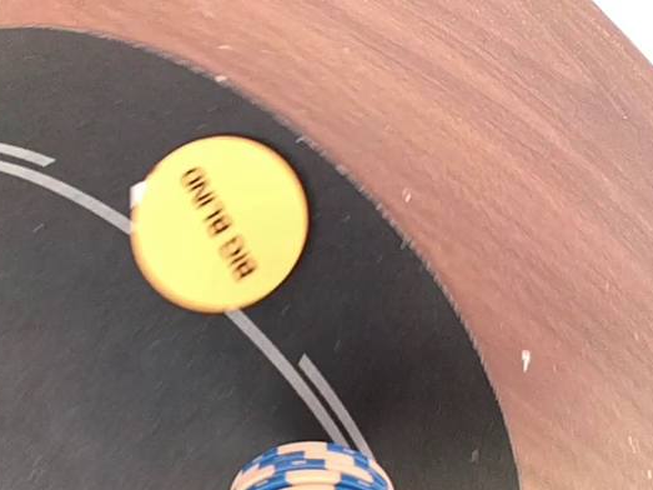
Q1. Check whether the yellow big-blind disc measures more than 10 cm from side to side. Write 1 for yes and 0 for no.
A1. 0

Q2. Distance from the yellow big-blind disc at x=220, y=223 to the wooden table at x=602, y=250? Tell me briefly.
A2. Just about 13.8 cm.

Q3. What's the depth to the yellow big-blind disc? Tell me briefly.
A3. 11.5 cm.

